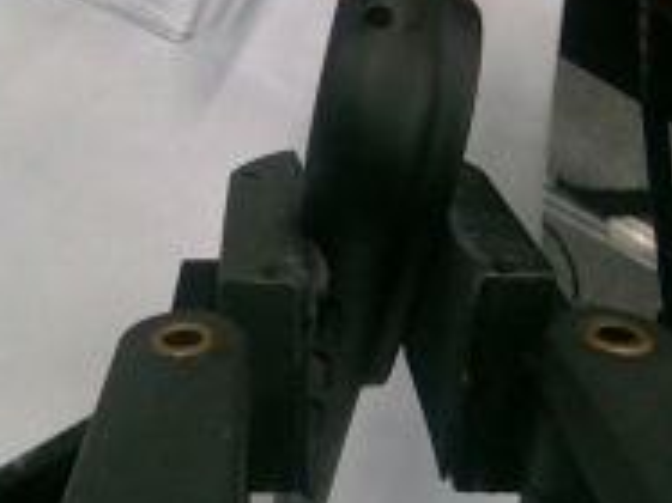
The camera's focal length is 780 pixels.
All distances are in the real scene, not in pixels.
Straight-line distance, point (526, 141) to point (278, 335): 32 centimeters.
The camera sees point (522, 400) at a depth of 9 centimeters.
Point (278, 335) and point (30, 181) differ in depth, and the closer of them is point (278, 335).
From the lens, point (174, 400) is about 6 centimeters away.
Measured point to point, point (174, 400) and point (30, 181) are 21 centimeters apart.
